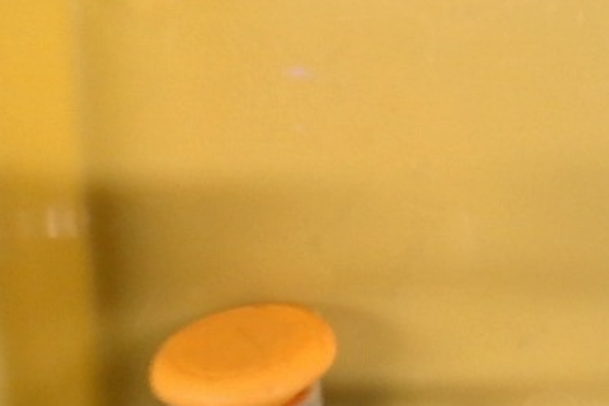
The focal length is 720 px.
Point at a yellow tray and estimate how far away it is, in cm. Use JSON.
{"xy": [479, 64], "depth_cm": 15.5}
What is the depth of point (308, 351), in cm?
14.4
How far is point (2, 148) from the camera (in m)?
0.137
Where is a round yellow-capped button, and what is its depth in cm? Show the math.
Pixel: (239, 364)
Endpoints: (151, 388), (336, 342)
Span in pixels = √((336 - 151)² + (388 - 342)²) = 191 px
True span ≈ 3.8 cm
Depth = focal length · true span / span in pixels = 720 · 3.8 / 191 = 14.3 cm
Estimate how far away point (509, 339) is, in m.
0.170
